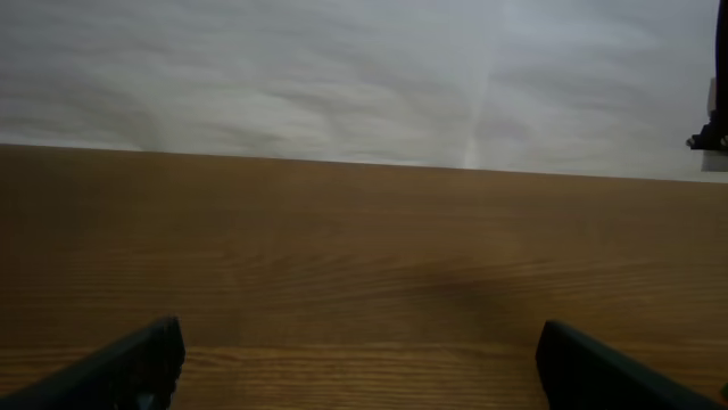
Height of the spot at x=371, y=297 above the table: 0 mm
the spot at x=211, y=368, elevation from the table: 0 mm
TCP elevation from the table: 176 mm
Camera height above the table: 255 mm
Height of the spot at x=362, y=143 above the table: 36 mm
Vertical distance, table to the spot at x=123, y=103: 79 mm
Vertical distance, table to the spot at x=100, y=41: 168 mm
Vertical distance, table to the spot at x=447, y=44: 205 mm
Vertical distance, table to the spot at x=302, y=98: 106 mm
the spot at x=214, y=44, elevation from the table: 176 mm
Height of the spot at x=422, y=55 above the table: 185 mm
